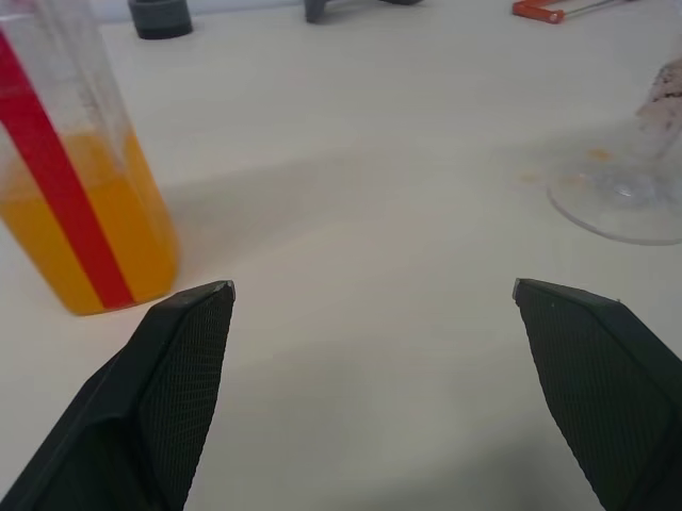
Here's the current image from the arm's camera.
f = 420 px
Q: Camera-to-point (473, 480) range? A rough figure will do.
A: 10 cm
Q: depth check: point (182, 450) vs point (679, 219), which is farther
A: point (679, 219)
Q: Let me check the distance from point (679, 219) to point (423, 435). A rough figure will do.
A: 17 cm
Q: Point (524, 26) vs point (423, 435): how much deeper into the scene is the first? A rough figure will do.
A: 34 cm
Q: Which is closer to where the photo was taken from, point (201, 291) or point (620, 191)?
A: point (201, 291)
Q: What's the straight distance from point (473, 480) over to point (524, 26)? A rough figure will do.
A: 49 cm
